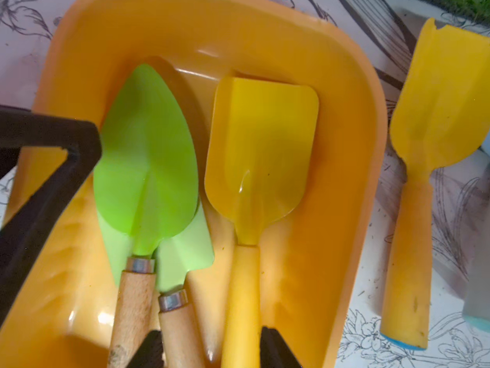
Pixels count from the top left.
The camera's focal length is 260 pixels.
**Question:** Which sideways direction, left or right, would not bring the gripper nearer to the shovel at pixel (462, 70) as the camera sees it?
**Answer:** left

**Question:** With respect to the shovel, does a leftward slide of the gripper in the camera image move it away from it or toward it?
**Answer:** away from it

